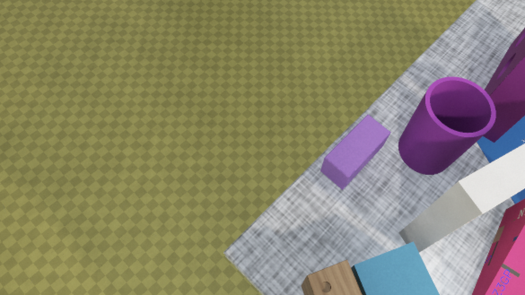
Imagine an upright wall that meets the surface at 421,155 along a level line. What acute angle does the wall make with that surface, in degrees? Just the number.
2
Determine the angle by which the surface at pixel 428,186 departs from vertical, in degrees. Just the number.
90
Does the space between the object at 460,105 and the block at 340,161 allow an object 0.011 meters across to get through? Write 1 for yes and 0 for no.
1
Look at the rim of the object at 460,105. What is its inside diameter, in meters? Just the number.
0.064
